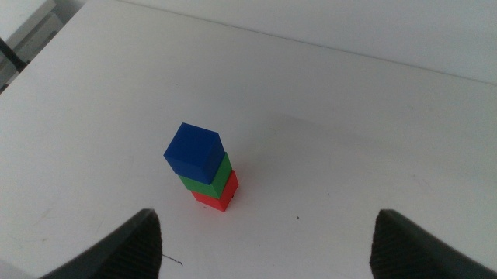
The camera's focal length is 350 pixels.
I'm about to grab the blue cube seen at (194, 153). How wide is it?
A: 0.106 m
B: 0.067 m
B
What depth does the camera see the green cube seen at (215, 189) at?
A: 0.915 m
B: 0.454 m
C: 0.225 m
B
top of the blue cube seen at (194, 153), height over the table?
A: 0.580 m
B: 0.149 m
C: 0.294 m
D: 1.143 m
B
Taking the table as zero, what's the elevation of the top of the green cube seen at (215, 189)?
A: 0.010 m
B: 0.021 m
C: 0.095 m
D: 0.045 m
C
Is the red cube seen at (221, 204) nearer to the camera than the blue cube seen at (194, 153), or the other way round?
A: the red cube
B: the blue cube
B
